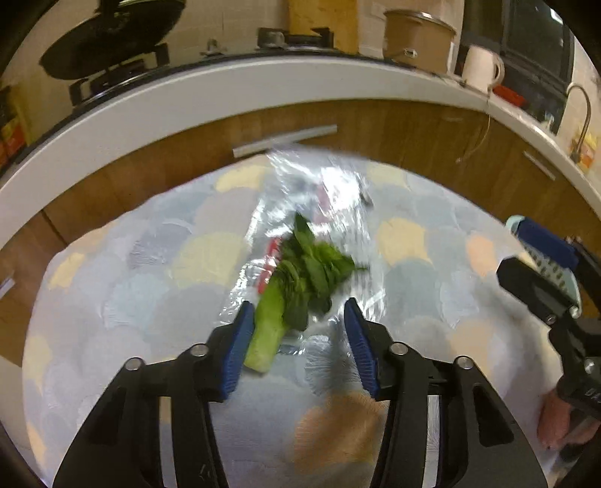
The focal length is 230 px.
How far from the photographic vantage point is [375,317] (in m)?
0.134

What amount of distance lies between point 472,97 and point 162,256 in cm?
76.6

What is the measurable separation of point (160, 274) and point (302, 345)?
0.346 ft

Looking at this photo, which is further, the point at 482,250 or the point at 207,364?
the point at 482,250

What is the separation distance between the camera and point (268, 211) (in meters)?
0.179

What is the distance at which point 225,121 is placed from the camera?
199 mm

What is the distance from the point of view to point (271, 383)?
10.7 centimetres

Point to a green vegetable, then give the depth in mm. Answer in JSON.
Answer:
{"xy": [286, 297], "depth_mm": 124}

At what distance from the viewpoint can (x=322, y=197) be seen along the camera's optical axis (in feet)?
0.635

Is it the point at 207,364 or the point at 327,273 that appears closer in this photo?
the point at 207,364

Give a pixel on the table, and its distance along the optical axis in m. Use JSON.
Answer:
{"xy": [113, 300], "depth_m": 0.119}

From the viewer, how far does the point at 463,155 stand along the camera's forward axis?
0.636 metres

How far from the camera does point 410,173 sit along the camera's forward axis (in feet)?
0.779

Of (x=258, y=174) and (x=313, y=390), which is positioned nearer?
(x=313, y=390)

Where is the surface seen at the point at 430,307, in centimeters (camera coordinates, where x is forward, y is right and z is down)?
(13.9, 9.0, 4.0)

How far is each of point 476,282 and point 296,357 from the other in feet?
0.517

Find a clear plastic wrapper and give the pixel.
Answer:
[319,195]

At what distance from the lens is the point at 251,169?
21.2 centimetres

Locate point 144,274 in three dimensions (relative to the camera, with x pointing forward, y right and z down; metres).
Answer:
(0.136, -0.110, 0.018)

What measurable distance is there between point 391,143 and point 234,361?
433mm
